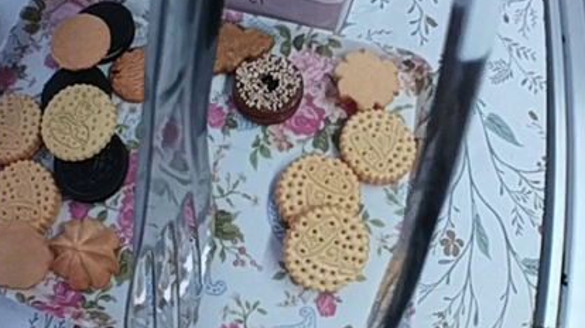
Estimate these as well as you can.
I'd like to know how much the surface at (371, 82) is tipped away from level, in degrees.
2 degrees
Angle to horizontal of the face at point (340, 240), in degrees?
20 degrees
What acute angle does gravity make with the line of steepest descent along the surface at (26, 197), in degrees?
90 degrees
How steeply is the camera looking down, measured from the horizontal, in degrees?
70 degrees
